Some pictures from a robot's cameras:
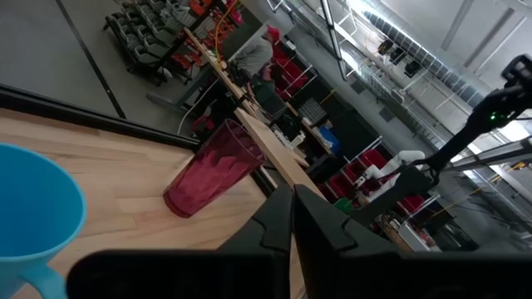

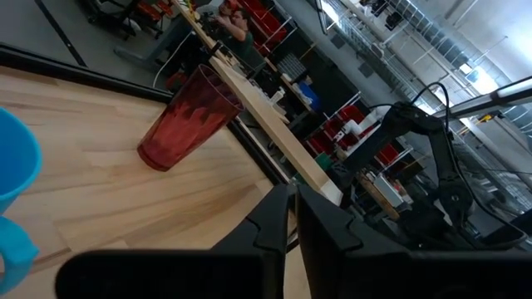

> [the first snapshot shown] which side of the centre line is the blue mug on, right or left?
left
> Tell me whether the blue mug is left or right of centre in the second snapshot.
left
